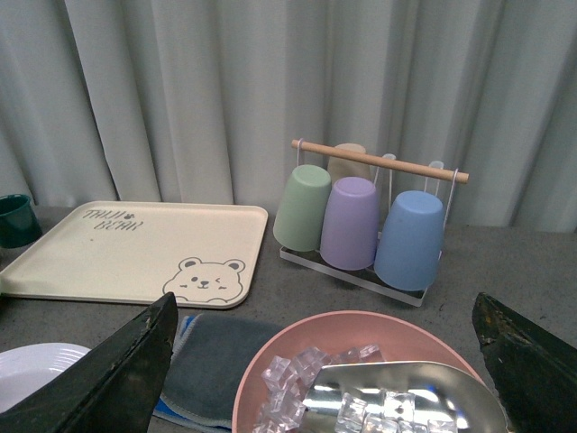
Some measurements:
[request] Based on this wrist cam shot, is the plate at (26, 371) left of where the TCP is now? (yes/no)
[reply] Yes.
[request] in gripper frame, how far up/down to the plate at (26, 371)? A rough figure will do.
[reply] Down: 26 cm.
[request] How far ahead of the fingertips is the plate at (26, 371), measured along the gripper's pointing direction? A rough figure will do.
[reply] 17 cm.
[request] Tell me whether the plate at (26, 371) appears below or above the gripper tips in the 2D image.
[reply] Below.
